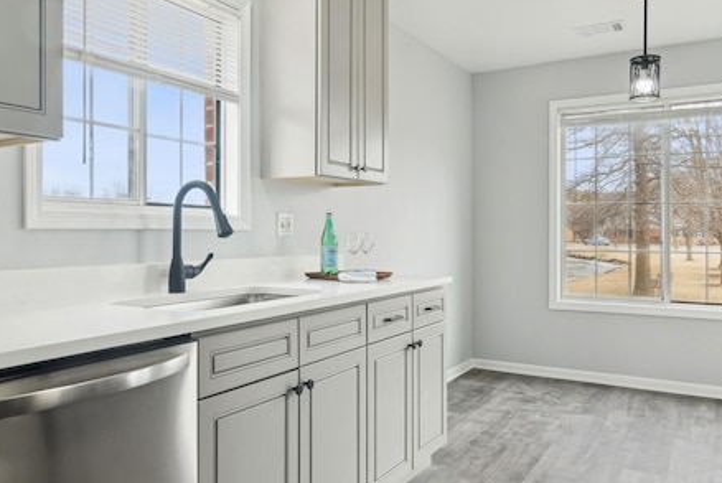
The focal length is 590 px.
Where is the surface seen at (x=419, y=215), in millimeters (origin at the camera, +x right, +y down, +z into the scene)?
(434, -195, 4384)

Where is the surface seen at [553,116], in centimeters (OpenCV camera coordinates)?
(158, -103, 488)

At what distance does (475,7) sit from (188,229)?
2384 millimetres

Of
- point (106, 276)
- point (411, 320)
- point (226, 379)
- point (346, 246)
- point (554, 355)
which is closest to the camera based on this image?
point (226, 379)

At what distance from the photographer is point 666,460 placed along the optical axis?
10.2 feet

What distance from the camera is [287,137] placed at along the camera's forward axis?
2760 millimetres

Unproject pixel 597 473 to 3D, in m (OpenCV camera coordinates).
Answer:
(1.18, 1.15, 2.95)

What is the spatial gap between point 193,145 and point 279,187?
0.49 meters

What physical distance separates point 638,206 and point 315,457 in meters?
3.63

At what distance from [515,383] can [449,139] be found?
2018 millimetres

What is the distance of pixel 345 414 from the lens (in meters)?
2.25

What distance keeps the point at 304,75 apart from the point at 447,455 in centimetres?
208

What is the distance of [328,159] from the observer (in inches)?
109

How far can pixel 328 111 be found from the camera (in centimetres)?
275

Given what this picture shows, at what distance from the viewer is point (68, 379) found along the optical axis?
1.29m

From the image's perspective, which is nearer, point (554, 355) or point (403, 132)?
point (403, 132)

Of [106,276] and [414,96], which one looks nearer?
[106,276]

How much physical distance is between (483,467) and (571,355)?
6.95 feet

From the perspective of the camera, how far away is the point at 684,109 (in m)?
4.45

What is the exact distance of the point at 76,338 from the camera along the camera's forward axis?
1313 millimetres

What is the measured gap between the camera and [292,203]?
9.93 ft

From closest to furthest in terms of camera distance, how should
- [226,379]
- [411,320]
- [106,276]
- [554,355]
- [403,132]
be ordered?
[226,379] → [106,276] → [411,320] → [403,132] → [554,355]

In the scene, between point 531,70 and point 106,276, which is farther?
point 531,70
